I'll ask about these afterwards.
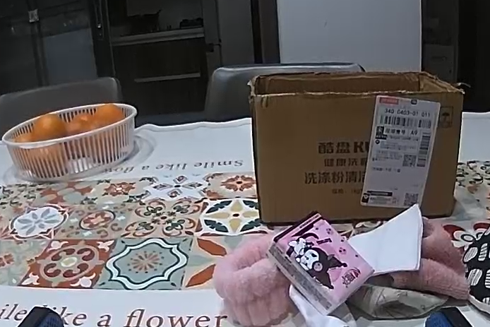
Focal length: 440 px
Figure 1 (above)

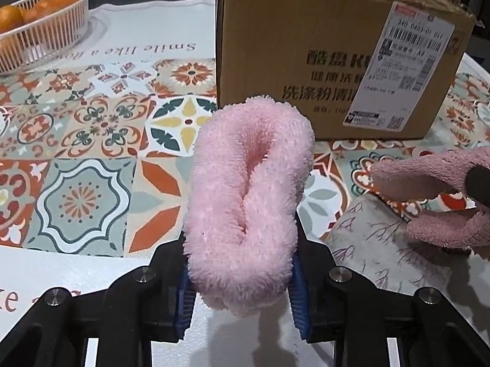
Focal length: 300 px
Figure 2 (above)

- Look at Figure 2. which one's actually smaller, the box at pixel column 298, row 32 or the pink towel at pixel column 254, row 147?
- the pink towel
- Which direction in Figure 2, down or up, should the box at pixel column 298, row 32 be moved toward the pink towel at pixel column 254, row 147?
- down
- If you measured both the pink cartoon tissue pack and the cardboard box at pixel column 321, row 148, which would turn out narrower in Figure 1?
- the pink cartoon tissue pack
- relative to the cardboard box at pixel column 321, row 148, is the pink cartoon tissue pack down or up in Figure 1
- down
